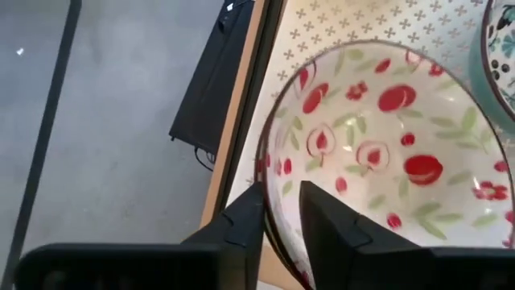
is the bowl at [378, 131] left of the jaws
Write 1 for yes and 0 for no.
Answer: 0
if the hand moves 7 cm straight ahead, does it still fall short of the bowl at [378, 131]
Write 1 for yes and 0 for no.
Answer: 0
